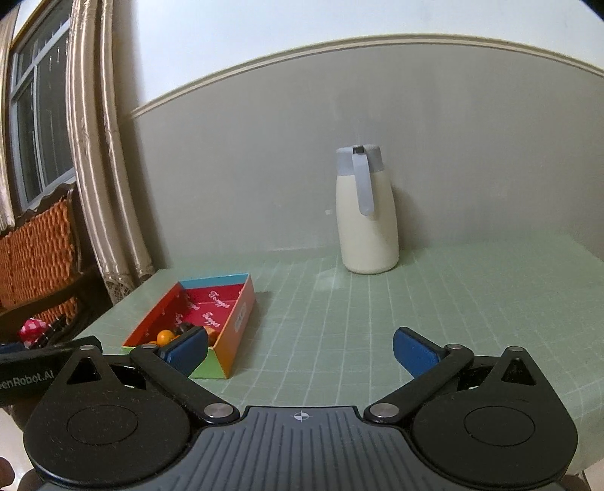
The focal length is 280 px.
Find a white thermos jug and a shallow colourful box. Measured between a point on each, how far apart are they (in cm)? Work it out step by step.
White thermos jug: pixel (365, 212), depth ≈ 50.5 cm
Shallow colourful box: pixel (219, 302), depth ≈ 58.5 cm
Gap across the image ≈ 34.4 cm
Depth gap = 58.5 − 50.5 = 8.0 cm
Total distance = √(gap across the image² + depth gap²) = √(34.4² + 8.0²) = 35.3 cm
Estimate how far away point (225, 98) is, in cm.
67.6
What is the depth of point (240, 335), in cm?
45.3
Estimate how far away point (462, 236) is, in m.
0.661
